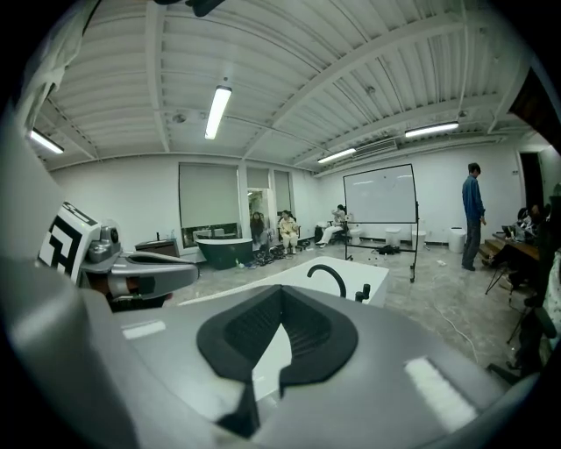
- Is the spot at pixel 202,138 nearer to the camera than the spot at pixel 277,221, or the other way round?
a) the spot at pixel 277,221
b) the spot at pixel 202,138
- b)
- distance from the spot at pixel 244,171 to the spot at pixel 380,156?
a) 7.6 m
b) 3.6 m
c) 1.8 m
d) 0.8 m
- b)
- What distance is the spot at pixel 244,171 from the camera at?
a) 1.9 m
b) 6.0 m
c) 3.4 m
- c)
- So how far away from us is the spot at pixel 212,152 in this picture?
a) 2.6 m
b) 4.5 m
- a)
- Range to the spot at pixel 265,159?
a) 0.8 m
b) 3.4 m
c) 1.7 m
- b)
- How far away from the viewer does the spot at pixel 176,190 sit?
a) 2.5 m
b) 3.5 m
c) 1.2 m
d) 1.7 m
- a)
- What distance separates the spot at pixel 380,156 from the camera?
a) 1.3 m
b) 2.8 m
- b)
